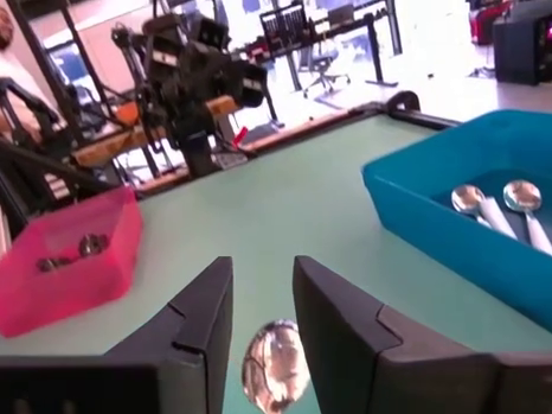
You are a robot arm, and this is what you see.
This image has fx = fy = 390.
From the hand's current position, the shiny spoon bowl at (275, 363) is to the right.
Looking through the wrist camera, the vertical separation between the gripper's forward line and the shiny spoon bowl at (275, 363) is 4 inches down.
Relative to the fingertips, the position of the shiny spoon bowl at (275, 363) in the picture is lower.
